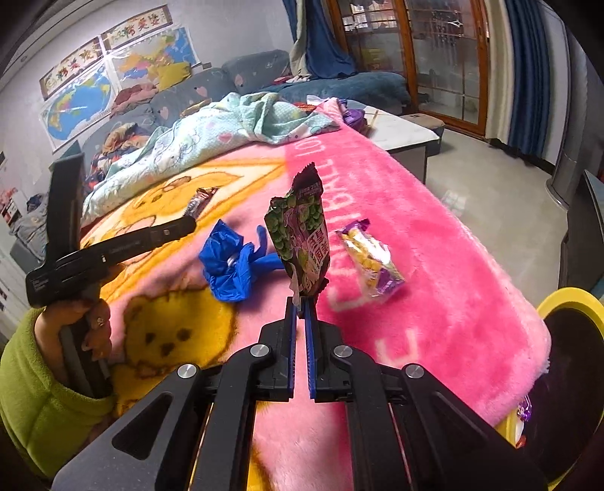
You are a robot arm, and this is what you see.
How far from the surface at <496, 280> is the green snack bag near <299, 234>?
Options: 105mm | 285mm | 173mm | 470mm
173mm
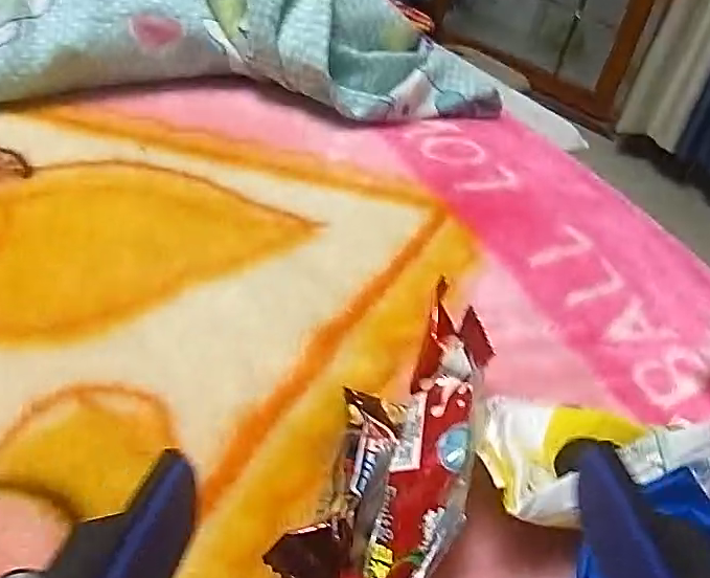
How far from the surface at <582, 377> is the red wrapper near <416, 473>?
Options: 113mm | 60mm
113mm
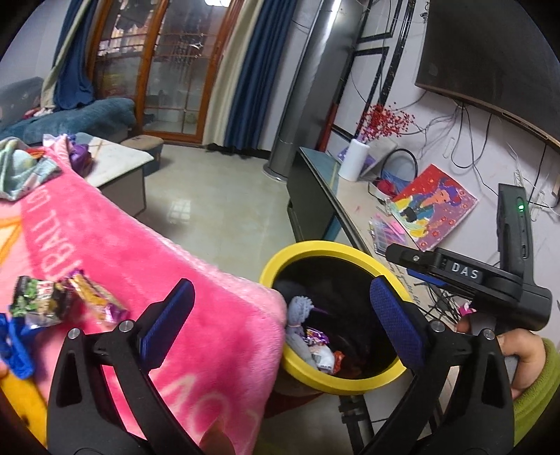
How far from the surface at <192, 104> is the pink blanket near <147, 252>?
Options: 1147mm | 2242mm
2242mm
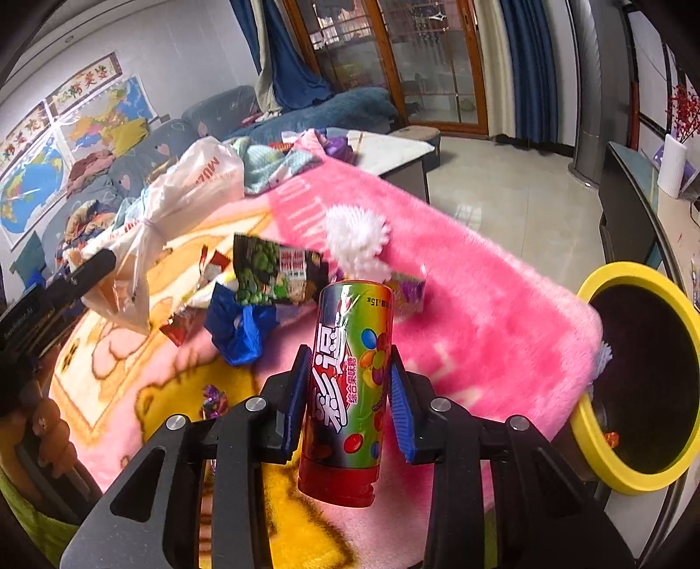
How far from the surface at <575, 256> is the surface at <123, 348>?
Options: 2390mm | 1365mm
1365mm
